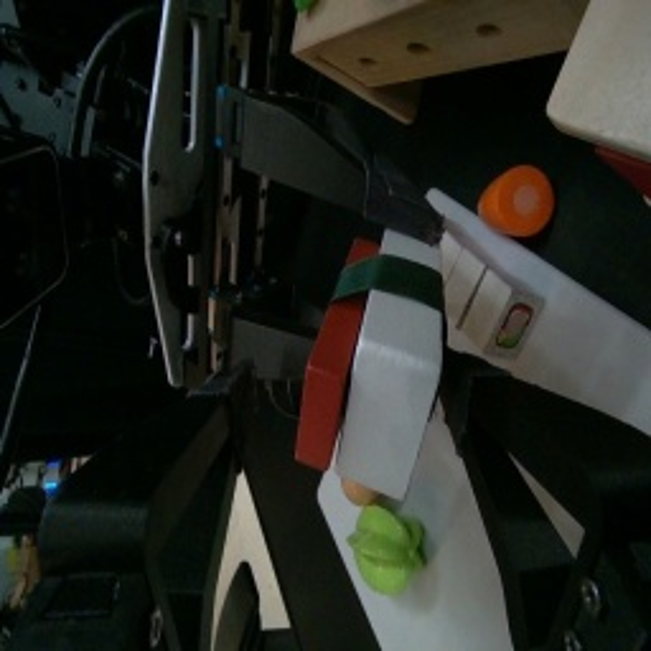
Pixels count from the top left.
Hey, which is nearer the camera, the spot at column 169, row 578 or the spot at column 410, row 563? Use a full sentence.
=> Checking the spot at column 169, row 578 against the spot at column 410, row 563, the one with less depth is the spot at column 169, row 578.
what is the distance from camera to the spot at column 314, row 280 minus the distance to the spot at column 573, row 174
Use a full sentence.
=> Taking the spot at column 573, row 174 as the reference, the spot at column 314, row 280 is farther away by 11 inches.
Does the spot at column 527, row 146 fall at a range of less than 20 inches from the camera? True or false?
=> True.
